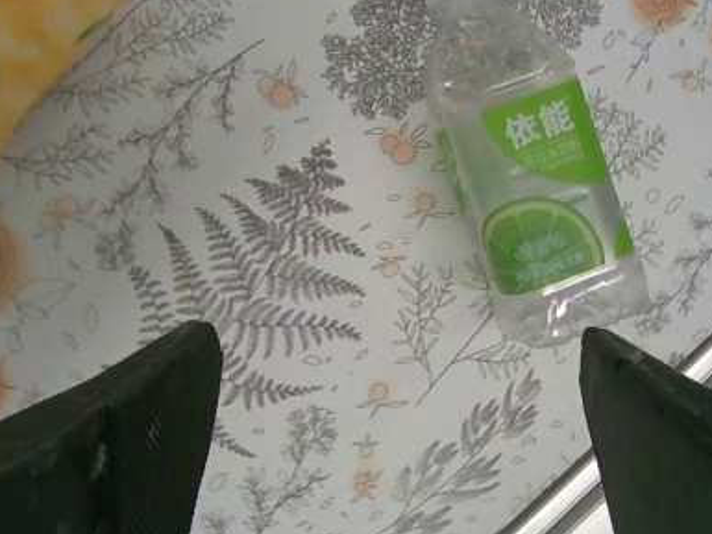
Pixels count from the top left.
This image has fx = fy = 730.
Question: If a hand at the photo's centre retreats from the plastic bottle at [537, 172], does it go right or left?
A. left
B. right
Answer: A

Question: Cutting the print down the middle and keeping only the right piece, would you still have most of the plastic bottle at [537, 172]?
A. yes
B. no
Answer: A

